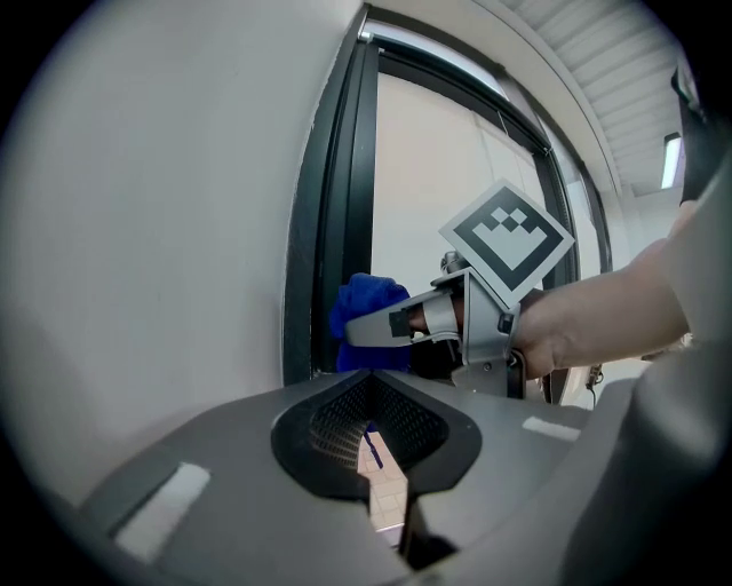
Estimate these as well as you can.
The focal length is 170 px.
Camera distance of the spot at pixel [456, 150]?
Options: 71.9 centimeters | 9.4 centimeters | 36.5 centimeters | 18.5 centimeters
36.5 centimeters
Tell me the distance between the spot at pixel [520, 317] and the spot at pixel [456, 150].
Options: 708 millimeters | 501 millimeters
501 millimeters
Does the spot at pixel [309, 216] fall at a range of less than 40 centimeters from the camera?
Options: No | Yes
Yes
